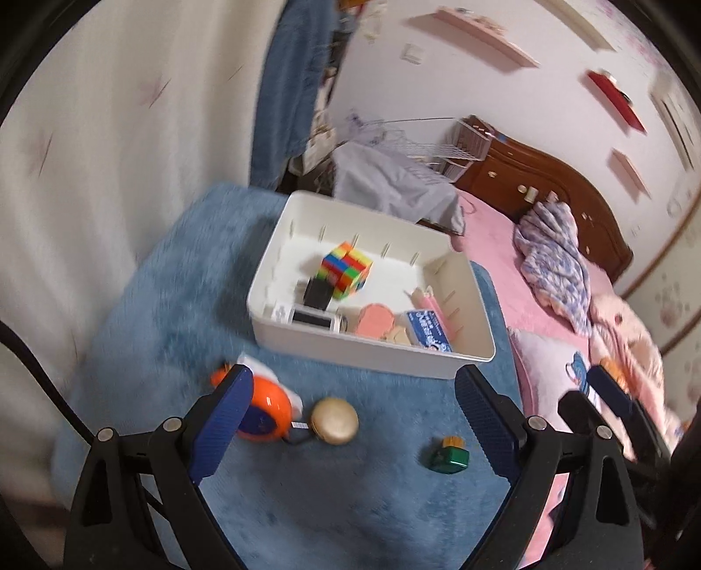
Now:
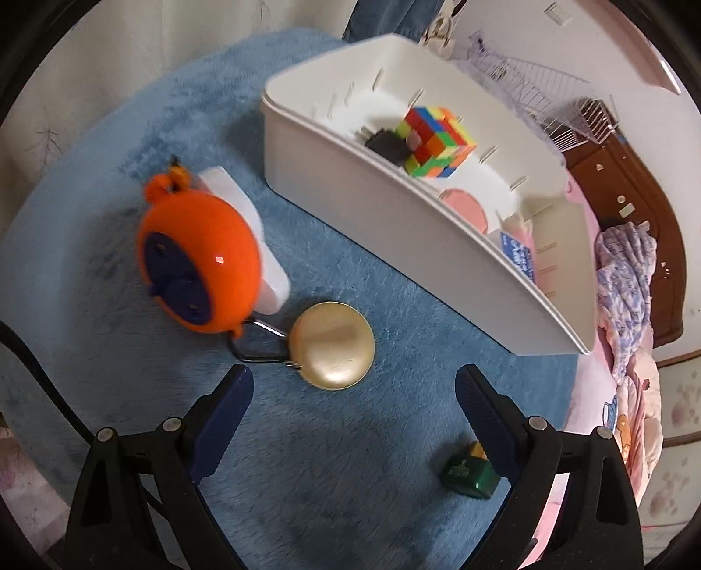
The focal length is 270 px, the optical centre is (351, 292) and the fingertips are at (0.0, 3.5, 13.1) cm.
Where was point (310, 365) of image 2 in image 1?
[328, 434]
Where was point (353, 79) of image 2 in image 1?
[279, 245]
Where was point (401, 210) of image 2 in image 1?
[340, 345]
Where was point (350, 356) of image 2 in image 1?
[345, 422]
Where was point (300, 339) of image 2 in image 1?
[318, 423]
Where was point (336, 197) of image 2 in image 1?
[305, 347]
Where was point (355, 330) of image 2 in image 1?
[344, 409]
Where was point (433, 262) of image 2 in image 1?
[367, 359]
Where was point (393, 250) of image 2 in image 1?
[345, 360]
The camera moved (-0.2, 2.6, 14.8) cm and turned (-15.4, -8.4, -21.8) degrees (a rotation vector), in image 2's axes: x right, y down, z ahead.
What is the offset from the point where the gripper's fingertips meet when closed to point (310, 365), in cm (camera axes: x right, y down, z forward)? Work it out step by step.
In image 1: (328, 434)
Lens distortion: too large to triangulate
Estimated depth ≈ 14.7 cm
Right of the camera = (x - centre x) · depth / focal length = (310 - 351) · 14.7 / 270 = -2.2 cm
Down from the camera = (y - centre y) · depth / focal length = (365 - 292) · 14.7 / 270 = 4.0 cm
From the fingertips = (right, down, depth) - fingertips = (-2.2, 4.0, 14.7) - (0.0, 3.5, 13.1) = (-2.2, 0.5, 1.6) cm
Would the fingertips close on that exact spot? maybe
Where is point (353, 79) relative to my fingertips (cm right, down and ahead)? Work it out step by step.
In image 1: (279, 245)
Lens distortion: too large to triangulate
Estimated depth ≈ 21.2 cm
Right of the camera ≈ 0.3 cm
Down from the camera ≈ -21.9 cm
From the fingertips = (right, down, depth) - fingertips = (0.3, -21.9, 21.2) - (0.0, 3.5, 13.1) = (0.3, -25.4, 8.1) cm
Would the fingertips close on that exact spot? no
